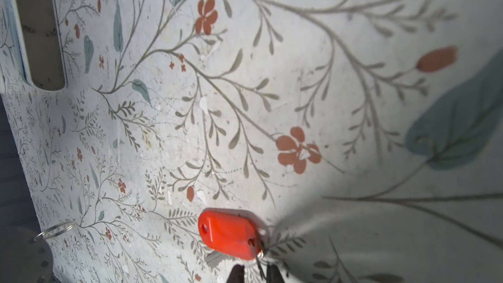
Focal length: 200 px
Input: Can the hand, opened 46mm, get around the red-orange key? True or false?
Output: True
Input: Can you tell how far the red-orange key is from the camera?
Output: The distance between the lens and the red-orange key is 112mm.
